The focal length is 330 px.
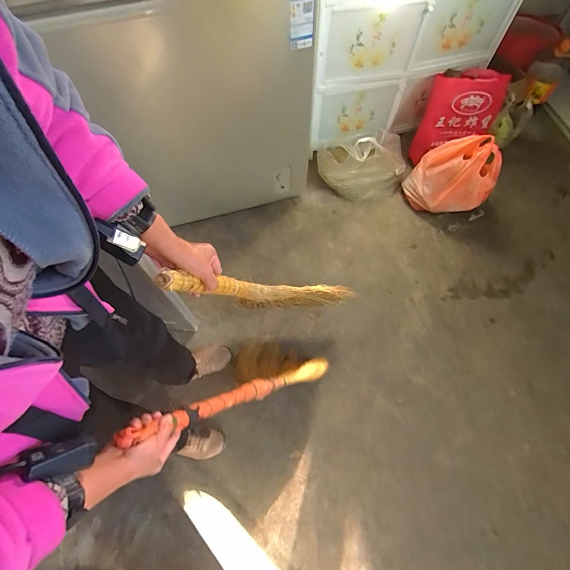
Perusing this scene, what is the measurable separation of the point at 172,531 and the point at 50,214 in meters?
1.123

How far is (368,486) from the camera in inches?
41.02

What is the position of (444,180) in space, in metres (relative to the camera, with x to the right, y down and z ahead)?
(0.623, -0.407, 1.296)

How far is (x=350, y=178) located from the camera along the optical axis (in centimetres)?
138.1

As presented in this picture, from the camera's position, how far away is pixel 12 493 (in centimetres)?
33.0

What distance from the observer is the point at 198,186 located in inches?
51.53

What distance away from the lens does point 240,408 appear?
1.139 m

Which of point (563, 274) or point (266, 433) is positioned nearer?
point (266, 433)

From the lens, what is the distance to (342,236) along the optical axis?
1385 mm

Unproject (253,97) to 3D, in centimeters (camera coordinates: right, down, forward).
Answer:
(-10.2, -60.9, 108.0)

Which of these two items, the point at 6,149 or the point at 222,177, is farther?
the point at 222,177

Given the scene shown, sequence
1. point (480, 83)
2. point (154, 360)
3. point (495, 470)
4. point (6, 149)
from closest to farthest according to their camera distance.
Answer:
1. point (6, 149)
2. point (154, 360)
3. point (495, 470)
4. point (480, 83)

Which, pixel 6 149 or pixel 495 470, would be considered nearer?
pixel 6 149

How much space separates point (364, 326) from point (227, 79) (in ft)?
3.199

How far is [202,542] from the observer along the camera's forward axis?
98.9 cm

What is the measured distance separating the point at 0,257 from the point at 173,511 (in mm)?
1083

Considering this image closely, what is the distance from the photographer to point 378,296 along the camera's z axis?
1.309 m

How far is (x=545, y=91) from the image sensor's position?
4.773 ft

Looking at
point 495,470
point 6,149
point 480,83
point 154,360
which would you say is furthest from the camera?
point 480,83

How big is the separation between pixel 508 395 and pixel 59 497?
126.2 cm

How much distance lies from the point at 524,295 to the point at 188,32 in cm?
149.0

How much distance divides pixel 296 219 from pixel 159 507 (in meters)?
1.130

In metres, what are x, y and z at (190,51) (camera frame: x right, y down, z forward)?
(-0.305, -0.755, 1.077)
